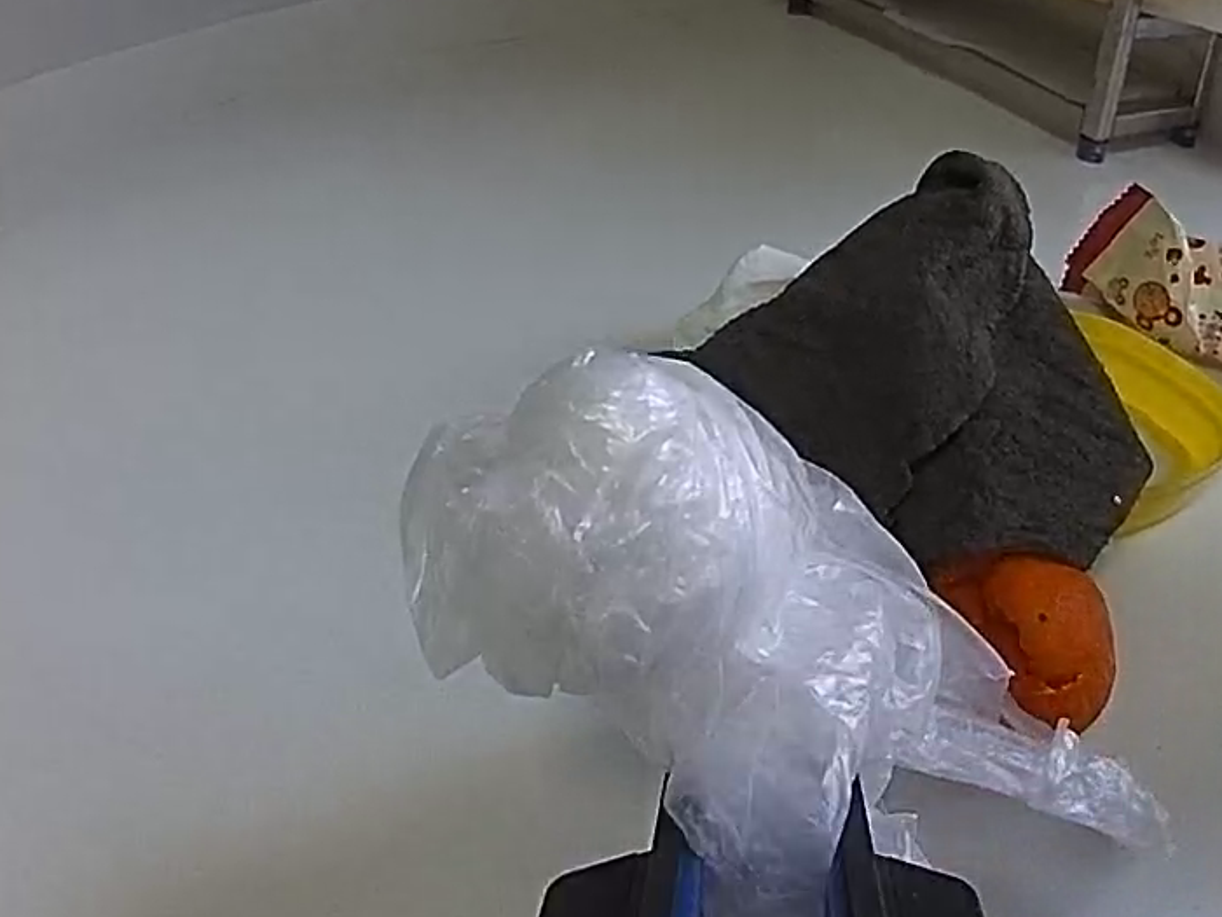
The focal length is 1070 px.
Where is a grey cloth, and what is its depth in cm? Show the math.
Pixel: (934, 378)
Opposite edges: (831, 248), (1072, 565)
Size in pixels = sqrt((1072 - 831)**2 + (565 - 248)**2) = 398 px
Physical size ~ 8.2 cm
Depth = focal length * physical size / size in pixels = 1070 * 8.2 / 398 = 22.0 cm
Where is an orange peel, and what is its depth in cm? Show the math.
Pixel: (1037, 638)
Opposite edges: (992, 554), (1103, 711)
Size in pixels = sqrt((1103 - 992)**2 + (711 - 554)**2) = 192 px
Physical size ~ 3.6 cm
Depth = focal length * physical size / size in pixels = 1070 * 3.6 / 192 = 20.1 cm
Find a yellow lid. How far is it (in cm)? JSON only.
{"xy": [1179, 430], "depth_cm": 25.2}
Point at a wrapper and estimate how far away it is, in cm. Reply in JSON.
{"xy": [1179, 278], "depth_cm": 29.7}
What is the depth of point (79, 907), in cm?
15.2
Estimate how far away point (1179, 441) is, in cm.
24.9
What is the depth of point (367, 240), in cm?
32.3
